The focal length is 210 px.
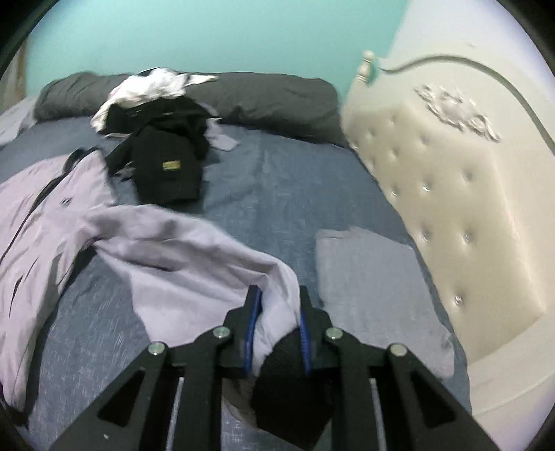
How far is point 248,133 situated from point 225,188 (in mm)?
404

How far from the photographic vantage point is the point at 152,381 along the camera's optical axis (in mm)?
48

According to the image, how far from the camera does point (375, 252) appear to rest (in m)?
0.36

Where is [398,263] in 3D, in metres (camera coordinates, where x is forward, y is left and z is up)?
(0.342, -0.222, -0.044)

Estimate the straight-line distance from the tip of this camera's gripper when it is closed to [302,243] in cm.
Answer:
28.5

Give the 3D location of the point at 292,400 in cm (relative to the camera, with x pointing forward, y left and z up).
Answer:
(6.8, -0.6, -6.5)

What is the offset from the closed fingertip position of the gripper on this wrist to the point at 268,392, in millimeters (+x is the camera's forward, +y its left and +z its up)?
(-57, 5, -27)

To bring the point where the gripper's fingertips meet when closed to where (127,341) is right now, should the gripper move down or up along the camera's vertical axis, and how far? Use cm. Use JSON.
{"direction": "down", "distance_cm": 9.4}

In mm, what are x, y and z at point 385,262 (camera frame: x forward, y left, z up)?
(338, -191, -41)

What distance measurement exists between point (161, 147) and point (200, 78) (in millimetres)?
614

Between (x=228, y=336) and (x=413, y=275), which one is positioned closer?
(x=228, y=336)

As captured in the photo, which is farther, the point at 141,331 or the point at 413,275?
the point at 413,275

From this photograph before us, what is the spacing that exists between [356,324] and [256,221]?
279mm

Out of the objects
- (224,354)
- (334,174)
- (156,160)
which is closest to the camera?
(224,354)

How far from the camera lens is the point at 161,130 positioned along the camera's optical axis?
386 millimetres

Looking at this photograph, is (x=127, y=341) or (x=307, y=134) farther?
(x=307, y=134)

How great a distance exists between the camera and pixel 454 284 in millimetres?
338

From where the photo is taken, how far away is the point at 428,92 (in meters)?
0.41

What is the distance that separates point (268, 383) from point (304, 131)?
892mm

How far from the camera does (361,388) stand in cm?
4.8

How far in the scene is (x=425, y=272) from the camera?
1.321 feet

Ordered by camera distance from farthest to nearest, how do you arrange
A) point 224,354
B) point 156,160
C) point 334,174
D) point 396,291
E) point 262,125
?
point 262,125 → point 334,174 → point 156,160 → point 396,291 → point 224,354

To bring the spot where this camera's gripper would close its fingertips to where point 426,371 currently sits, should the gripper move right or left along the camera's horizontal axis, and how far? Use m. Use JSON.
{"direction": "right", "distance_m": 0.051}

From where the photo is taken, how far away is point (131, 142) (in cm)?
40.0

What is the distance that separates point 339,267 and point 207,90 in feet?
2.83

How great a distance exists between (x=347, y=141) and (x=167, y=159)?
32.17 inches

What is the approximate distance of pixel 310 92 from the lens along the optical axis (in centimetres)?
72.5
